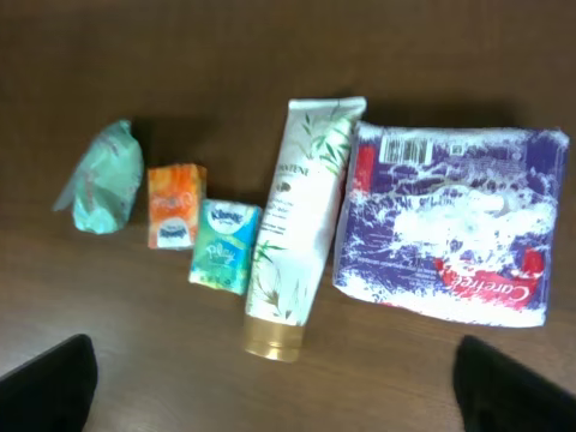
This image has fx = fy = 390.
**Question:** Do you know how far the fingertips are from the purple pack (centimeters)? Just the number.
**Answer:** 18.5

